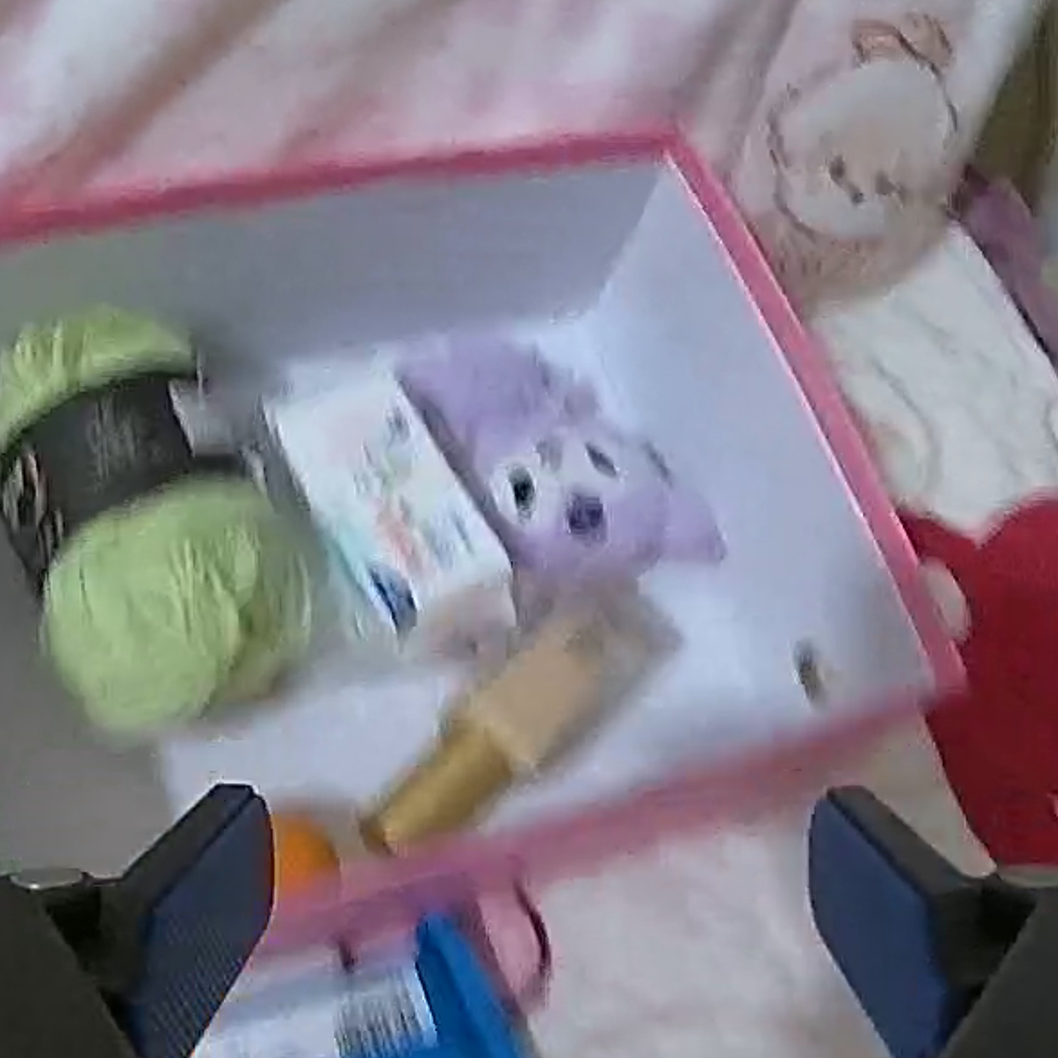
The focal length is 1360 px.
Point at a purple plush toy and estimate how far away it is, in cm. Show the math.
Position in the image: (587, 504)
Endpoints: (490, 340), (633, 574)
Size in pixels = √((633 − 490)² + (574 − 340)²) = 274 px
Real size ≈ 9.3 cm
Depth = focal length × real size ÷ size in pixels = 1360 × 9.3 ÷ 274 = 46.2 cm
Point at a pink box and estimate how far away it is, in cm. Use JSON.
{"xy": [607, 251], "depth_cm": 47.6}
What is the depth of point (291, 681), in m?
0.411
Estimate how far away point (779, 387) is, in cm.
41.3
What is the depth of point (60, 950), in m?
0.087
